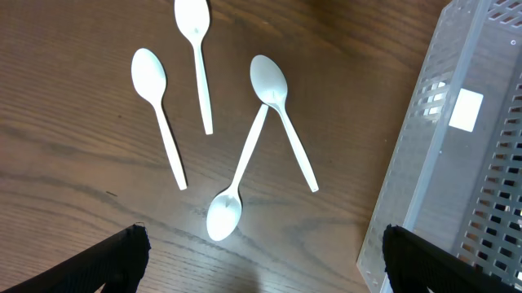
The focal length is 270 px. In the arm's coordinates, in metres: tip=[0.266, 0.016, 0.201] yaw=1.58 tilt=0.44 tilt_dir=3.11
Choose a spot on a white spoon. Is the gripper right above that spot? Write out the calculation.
White spoon: at (149, 80)
Going straight down, the gripper lands at: (258, 173)
Error right in the picture ≈ -0.123 m
Error up in the picture ≈ 0.105 m
Picture right, in the arm's axes = (cos(yaw), sin(yaw)) = (cos(1.58), sin(1.58)) = (-0.009, 1.000)
Picture up, in the arm's axes = (-sin(yaw), cos(yaw)) = (-1.000, -0.009)
Move = error right * picture right + error up * picture up = -0.123 * (-0.009, 1.000) + 0.105 * (-1.000, -0.009) = (-0.104, -0.124) m
Target = tip + move = (0.266, 0.016) + (-0.104, -0.124) = (0.162, -0.108) m
Length of the move = sqrt((-0.104)^2 + (-0.124)^2) = 0.162 m
Lined up (within 0.02 m)? 0.162 >= 0.02, so no
